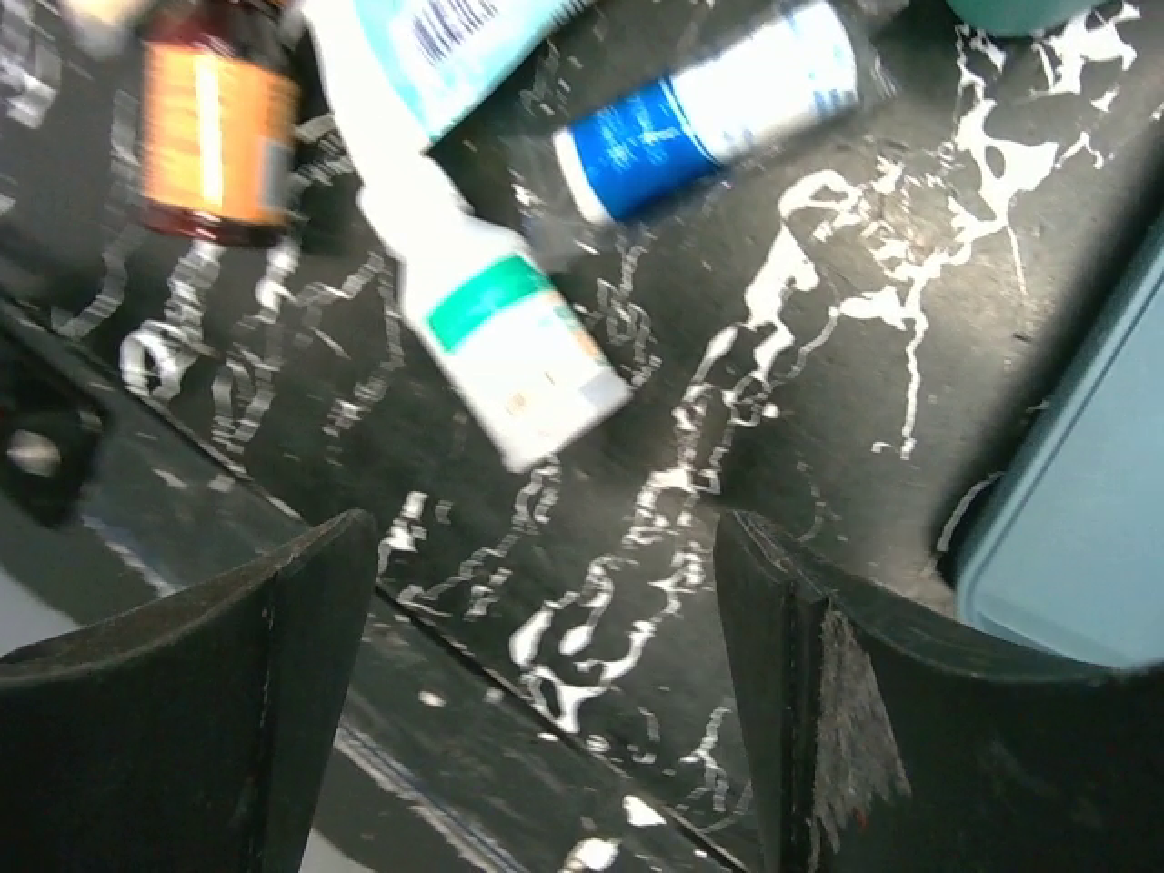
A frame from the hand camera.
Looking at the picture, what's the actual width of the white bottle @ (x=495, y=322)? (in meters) Roughly 0.040 m.
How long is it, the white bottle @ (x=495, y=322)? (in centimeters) Looks like 10.2 cm.
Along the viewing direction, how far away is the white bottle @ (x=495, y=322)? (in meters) That's 0.206 m.
